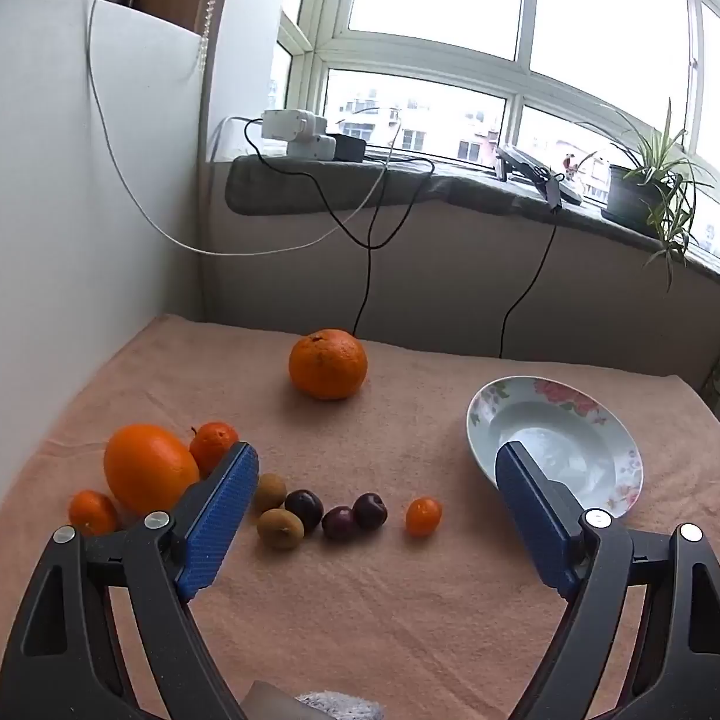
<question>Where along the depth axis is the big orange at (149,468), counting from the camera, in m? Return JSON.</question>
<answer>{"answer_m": 0.183}</answer>
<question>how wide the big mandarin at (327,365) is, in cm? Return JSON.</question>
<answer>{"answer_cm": 7.2}</answer>
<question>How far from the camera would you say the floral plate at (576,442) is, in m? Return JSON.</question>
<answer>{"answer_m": 0.310}</answer>
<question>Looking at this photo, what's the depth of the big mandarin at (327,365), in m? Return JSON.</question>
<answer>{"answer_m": 0.310}</answer>
